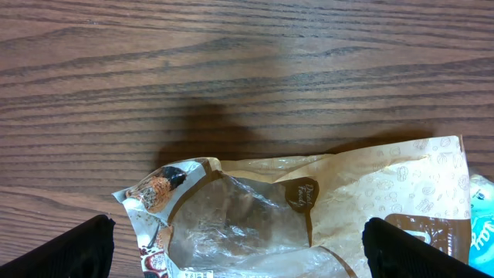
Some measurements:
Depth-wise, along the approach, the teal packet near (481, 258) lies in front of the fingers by 0.037 meters.
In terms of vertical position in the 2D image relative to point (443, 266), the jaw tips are further up.
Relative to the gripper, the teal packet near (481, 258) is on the right.
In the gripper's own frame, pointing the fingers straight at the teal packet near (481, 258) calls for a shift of 0.144 meters to the right and 0.059 meters down.
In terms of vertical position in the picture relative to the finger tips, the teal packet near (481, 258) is further down.
